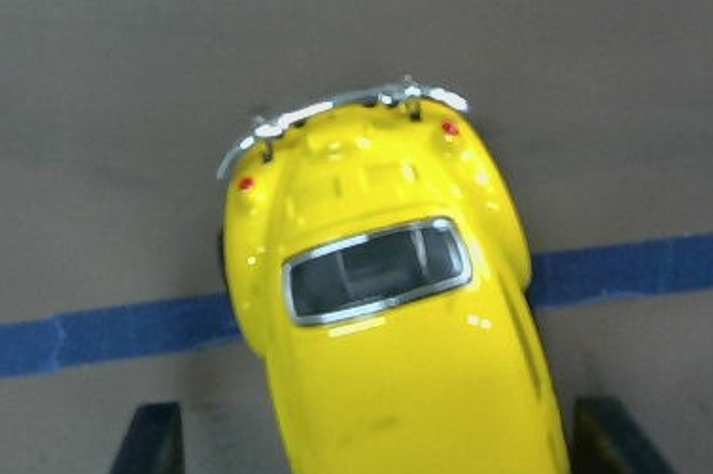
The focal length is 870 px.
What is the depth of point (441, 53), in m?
0.150
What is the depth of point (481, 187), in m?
0.136
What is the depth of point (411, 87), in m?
0.151
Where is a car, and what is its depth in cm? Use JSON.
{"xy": [375, 253], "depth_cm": 12.6}
